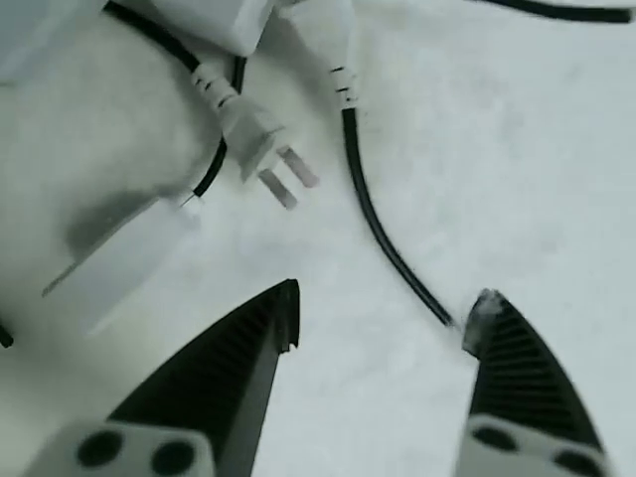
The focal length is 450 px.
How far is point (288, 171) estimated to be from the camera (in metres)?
0.169

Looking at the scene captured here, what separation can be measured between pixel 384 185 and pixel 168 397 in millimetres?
113

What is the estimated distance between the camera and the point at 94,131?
160 millimetres

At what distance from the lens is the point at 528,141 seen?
0.564 ft

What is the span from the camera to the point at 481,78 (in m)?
0.165

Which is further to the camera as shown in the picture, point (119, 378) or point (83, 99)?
point (119, 378)

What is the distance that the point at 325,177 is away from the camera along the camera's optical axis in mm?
170

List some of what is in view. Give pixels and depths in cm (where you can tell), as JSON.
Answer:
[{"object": "loose black cord", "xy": [383, 234]}, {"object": "flat white socket block", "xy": [120, 260], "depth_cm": 14.2}, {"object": "white two-prong plug", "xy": [260, 139], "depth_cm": 14.3}]

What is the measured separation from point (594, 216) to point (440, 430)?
113 mm

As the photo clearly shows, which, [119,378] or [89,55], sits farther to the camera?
[119,378]

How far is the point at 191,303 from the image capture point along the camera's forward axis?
180mm

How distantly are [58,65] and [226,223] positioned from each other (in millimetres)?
78

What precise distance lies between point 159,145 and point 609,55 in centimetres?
16.8

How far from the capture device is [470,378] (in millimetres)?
197

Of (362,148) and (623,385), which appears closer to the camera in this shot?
(362,148)

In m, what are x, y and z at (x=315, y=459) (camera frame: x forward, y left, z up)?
(0.204, -0.001, -0.102)

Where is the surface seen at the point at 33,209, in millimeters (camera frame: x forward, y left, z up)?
(166, 102, 8)

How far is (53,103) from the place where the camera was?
157 millimetres
